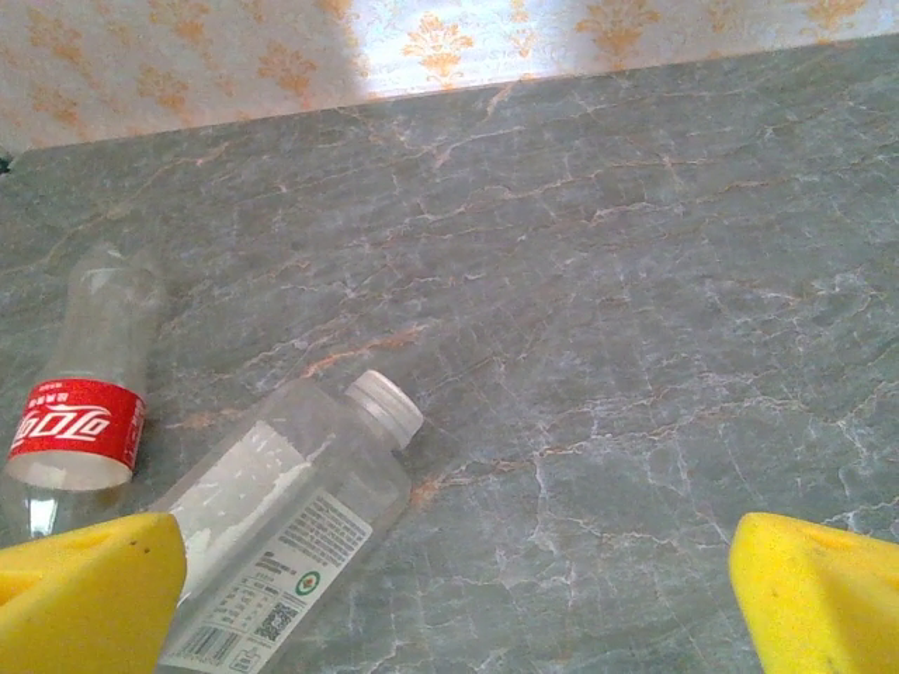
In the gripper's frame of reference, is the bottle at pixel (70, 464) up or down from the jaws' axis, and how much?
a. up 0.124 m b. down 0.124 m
b.
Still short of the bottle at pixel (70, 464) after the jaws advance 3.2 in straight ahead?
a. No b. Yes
b.
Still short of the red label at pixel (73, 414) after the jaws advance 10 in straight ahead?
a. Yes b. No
b.
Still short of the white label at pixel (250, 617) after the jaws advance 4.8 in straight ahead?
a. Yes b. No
b.
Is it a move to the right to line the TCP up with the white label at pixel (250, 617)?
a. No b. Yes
a.
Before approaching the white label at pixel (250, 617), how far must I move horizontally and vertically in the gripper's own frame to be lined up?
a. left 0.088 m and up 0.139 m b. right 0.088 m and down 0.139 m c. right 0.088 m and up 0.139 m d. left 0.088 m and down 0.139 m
d.
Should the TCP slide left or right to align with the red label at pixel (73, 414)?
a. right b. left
b.
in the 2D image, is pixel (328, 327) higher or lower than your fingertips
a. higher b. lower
a.
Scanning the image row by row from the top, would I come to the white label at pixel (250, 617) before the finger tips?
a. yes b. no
b.
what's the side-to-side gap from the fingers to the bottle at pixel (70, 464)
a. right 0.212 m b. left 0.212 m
b.
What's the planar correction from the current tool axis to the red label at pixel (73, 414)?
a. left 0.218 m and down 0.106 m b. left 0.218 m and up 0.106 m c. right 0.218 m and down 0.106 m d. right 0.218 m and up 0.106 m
a.
